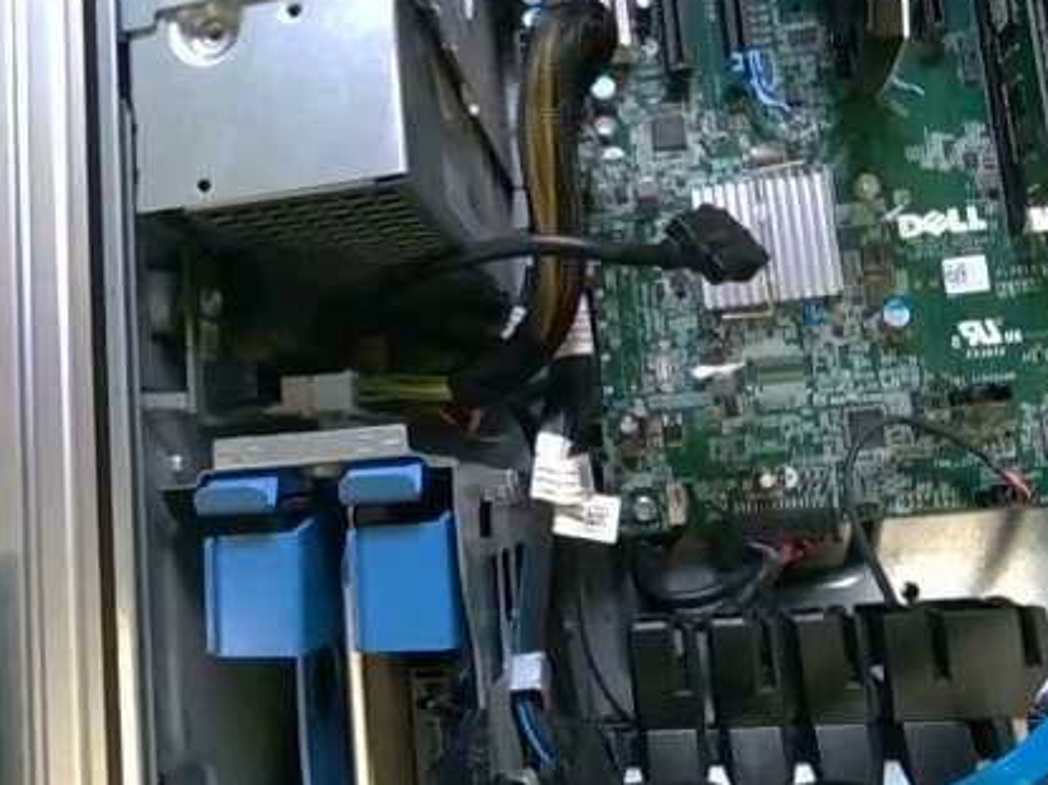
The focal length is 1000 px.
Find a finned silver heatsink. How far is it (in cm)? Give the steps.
Position in the image: (784, 203)
Endpoints: (761, 172), (775, 300)
Size in the image = √((775 − 761)² + (300 − 172)²) = 129 px
Physical size ≈ 4.3 cm
Distance from the camera = focal length × physical size / size in the image = 1000 × 4.3 / 129 = 33.3 cm
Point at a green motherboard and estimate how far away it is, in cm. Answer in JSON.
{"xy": [976, 316], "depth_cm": 31.4}
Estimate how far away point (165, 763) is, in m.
0.218
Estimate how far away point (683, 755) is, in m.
0.247
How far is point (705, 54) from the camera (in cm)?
34.1
